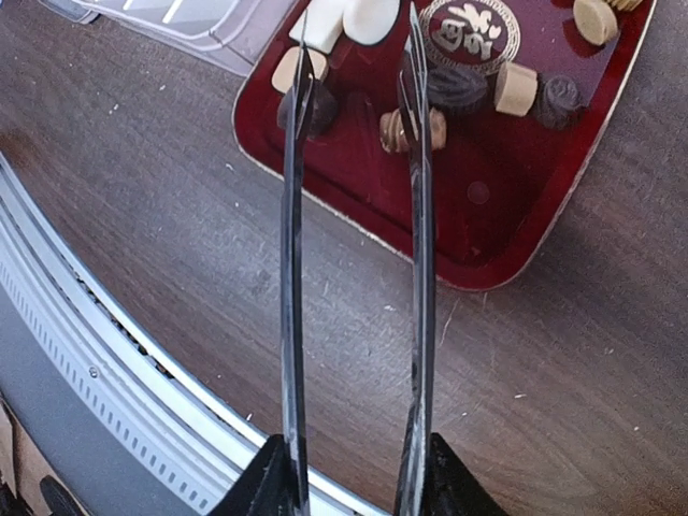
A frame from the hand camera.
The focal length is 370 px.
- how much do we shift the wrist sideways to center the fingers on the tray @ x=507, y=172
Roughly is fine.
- 76mm right
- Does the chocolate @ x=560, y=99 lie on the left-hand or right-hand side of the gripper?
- right
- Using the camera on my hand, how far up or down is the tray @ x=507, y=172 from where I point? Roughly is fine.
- 58mm up
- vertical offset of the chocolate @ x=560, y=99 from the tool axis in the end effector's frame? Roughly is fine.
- 97mm up
